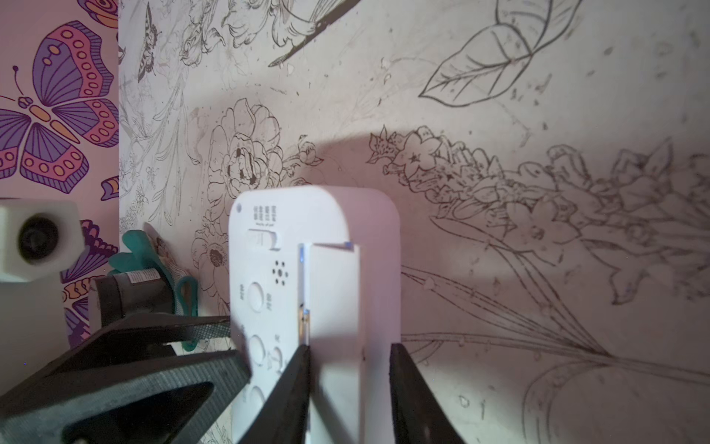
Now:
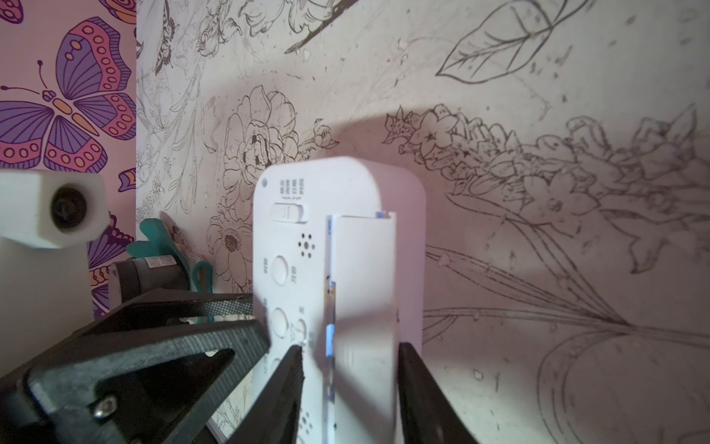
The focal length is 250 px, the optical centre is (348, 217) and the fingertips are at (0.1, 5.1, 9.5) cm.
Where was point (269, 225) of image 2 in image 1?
[244, 251]
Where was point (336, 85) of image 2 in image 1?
[320, 102]
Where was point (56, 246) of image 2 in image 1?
[24, 280]
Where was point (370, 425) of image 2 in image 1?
out of view
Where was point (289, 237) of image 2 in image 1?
[264, 264]
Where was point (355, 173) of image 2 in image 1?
[324, 202]
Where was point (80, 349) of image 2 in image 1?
[45, 393]
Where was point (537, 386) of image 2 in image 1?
[522, 414]
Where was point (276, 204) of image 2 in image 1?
[250, 230]
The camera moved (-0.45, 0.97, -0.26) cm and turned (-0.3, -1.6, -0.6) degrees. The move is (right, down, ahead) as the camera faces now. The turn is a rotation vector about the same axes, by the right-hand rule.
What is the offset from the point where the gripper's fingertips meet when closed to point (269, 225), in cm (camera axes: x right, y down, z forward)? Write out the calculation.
Same point in image 1: (244, 251)
Lens distortion: small
Without the rotation = (244, 251) rotated by (0.3, 1.6, 0.6) degrees = (252, 248)
Shift in y = 248 − 225 = 23 px
Pixels from centre = 248 − 217 = 31 px
Depth = (focal length × move down − pixels from centre × move ahead) / shift = (250 × 0.97 − 31 × (-0.26)) / 23 = (242.5 − (-8.06)) / 23 = 250.56 / 23 = 10.9 cm
Right of the camera = (x − centre x) × depth / focal length = (269 − 348) × 10.9 / 250 = -3.4 cm
Down from the camera = (y − centre y) × depth / focal length = (225 − 217) × 10.9 / 250 = 0.3 cm
Offset = (right, down, depth) − fingertips = (-3.4, 0.3, 10.9) − (0.1, 5.1, 9.5) = (-3.5, -4.8, 1.4) cm
Would the fingertips close on that exact spot? no
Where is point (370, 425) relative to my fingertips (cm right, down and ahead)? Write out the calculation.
Same point in image 1: out of view, so can't triangulate
Estimated depth ≈ 8.6 cm
Right of the camera ≈ 0.7 cm
Down from the camera ≈ 6.7 cm
Offset = (right, down, depth) − fingertips = (0.7, 6.7, 8.6) − (0.1, 5.1, 9.5) = (0.6, 1.6, -0.9) cm
Would the fingertips close on that exact spot? maybe
